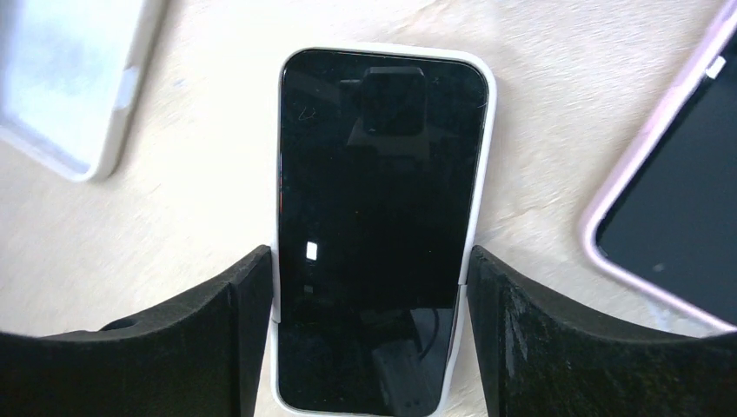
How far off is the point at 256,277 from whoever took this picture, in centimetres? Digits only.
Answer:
11.8
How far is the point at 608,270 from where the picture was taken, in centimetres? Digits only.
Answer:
14.0
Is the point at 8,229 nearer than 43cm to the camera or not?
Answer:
yes
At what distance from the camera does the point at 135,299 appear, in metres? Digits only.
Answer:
0.205
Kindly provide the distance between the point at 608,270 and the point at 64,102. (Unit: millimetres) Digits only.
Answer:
258
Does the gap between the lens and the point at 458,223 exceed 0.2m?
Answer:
no
